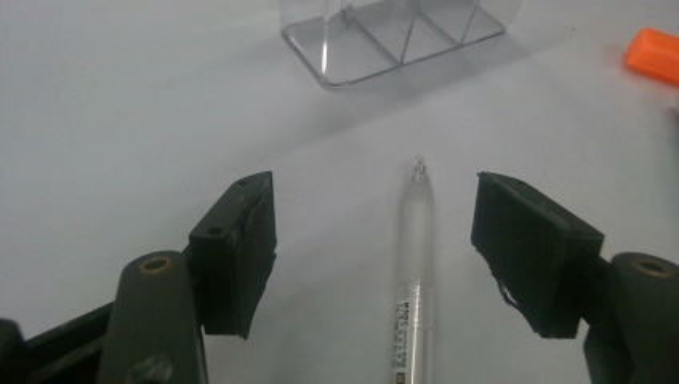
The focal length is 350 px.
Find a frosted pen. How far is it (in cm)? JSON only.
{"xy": [413, 324], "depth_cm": 11.2}
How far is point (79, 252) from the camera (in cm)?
11.6
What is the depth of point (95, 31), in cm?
18.1
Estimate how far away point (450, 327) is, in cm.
11.3
